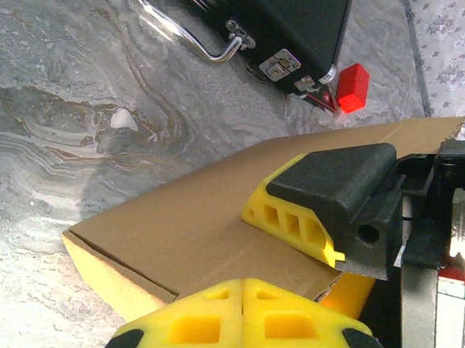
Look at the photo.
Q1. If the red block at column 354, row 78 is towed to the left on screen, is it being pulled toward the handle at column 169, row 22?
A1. yes

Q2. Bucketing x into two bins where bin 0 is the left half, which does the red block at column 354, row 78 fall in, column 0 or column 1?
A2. column 1

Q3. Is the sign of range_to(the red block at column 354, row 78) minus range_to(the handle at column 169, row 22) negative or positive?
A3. positive

